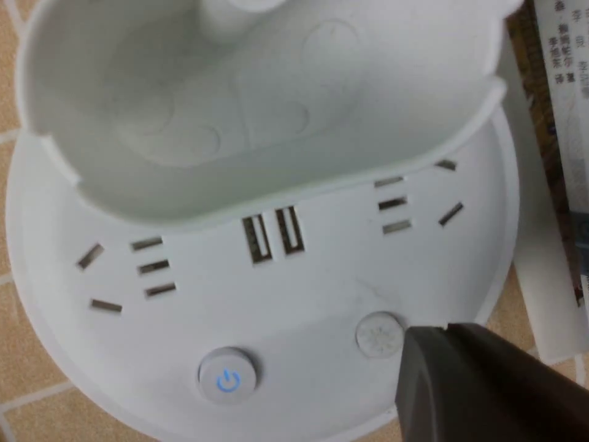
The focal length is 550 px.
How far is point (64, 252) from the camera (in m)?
0.14
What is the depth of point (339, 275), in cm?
15.0
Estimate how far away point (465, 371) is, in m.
0.10
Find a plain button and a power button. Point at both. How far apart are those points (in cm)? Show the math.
Plain button: pixel (378, 334), depth ≈ 15.4 cm
Power button: pixel (227, 376), depth ≈ 14.9 cm
Gap in the image plane ≈ 4.3 cm
Depth gap = 15.4 − 14.9 = 0.5 cm
Straight-line distance = √(gap in the image plane² + depth gap²) = √(4.3² + 0.5²) = 4.3 cm
